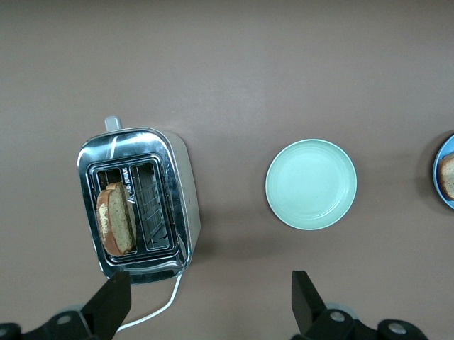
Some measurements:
> Check whether the width of the mint-green plate is under 80 mm. (Y/N)
N
> So how far away from us is the toaster in this picture in mm? Roughly is fine.
418 mm
> what is distance of the bread seen at <115, 227> to the camera
(in mm) Roughly is fine.
396 mm
> Find the distance between the mint-green plate and the camera. (in mm) Roughly is fine.
606 mm
